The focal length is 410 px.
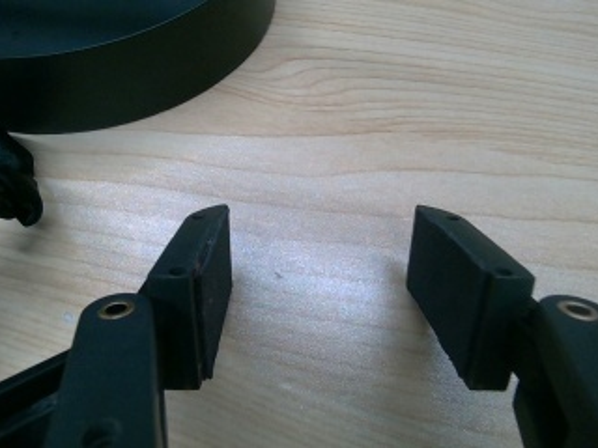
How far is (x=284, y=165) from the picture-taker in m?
0.13

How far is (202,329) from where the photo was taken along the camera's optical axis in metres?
0.07

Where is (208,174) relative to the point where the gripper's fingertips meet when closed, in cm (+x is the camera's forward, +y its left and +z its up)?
(1.4, 3.4, 2.2)

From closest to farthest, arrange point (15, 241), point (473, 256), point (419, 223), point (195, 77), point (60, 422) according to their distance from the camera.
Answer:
point (60, 422)
point (473, 256)
point (419, 223)
point (15, 241)
point (195, 77)

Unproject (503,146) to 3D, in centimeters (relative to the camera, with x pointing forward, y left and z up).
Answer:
(13.5, -6.7, 2.6)

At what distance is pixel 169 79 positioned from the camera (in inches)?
5.07

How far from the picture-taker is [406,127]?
13.8 cm

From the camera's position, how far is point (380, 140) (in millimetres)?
135

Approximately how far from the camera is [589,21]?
0.17 metres

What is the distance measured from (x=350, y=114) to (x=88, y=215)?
0.295 ft

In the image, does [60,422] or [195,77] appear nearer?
[60,422]

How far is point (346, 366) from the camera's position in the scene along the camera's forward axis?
0.329 ft

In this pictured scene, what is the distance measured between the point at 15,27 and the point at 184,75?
3.29 inches

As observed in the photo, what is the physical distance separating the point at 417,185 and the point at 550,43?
93mm

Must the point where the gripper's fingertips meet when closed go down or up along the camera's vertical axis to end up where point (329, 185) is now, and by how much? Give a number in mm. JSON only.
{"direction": "up", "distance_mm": 18}

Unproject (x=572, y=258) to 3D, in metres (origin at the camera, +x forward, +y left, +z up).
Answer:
(0.117, -0.078, -0.010)

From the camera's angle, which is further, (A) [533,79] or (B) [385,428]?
(A) [533,79]

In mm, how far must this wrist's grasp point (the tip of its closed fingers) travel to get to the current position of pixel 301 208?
15

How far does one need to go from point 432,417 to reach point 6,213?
0.388 feet

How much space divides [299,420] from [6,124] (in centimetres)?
12.8

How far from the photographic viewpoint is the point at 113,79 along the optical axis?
0.389 feet

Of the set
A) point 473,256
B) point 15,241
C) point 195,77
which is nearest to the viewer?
point 473,256

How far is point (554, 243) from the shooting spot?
0.12m

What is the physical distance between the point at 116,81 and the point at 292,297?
0.08 metres

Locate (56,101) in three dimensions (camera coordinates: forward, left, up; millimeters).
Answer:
(120, 73, 37)

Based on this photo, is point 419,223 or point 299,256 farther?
point 299,256

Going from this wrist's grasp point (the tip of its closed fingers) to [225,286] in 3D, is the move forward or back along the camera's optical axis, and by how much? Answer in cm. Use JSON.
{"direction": "back", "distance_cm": 2.2}
